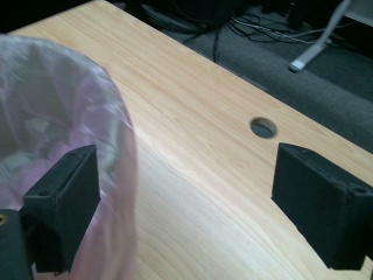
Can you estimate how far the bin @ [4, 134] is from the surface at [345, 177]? 30.1 centimetres.
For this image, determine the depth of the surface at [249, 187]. 38.5 centimetres.
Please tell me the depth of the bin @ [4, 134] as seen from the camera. 25.5 centimetres.
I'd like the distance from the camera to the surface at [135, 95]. 46.6 centimetres.
